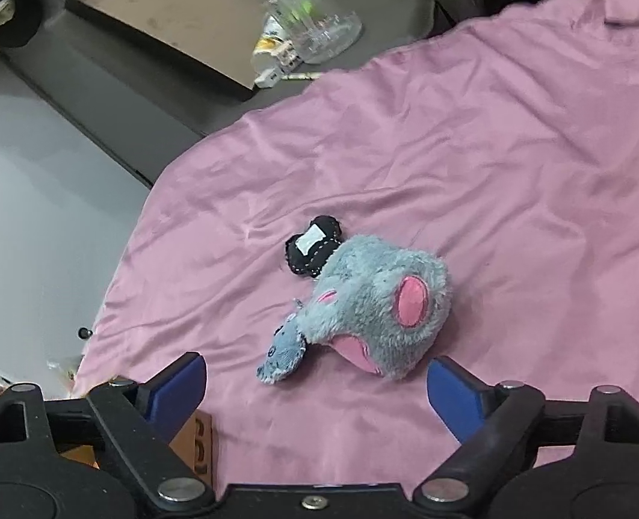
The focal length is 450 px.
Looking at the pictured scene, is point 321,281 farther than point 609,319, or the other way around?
point 321,281

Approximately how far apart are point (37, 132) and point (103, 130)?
25.5 centimetres

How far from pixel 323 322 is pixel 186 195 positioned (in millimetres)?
409

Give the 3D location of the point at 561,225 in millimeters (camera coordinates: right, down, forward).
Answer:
(144, -20, 240)

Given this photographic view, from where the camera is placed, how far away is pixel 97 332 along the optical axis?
55.3 cm

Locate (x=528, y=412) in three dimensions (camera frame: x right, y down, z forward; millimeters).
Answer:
(42, 30, 79)

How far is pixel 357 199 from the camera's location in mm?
373

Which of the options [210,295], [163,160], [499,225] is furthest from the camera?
[163,160]

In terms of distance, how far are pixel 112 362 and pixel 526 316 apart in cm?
45.0

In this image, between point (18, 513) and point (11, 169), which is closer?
point (18, 513)

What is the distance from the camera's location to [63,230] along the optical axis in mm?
1394

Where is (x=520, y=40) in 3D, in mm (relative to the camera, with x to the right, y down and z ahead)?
(181, -195, 340)

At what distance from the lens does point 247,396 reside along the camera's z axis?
33.3 cm

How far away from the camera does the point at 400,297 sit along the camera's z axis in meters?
0.23

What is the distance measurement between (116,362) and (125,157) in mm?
1315

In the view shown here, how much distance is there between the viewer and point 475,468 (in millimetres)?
62

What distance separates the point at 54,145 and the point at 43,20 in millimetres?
485

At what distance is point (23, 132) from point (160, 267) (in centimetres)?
121.2

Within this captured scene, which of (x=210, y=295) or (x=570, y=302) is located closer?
(x=570, y=302)

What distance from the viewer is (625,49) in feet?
0.90

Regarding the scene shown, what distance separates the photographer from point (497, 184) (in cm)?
29.1

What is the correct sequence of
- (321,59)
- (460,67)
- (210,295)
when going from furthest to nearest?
(321,59) > (210,295) > (460,67)

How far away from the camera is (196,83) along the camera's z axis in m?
0.75
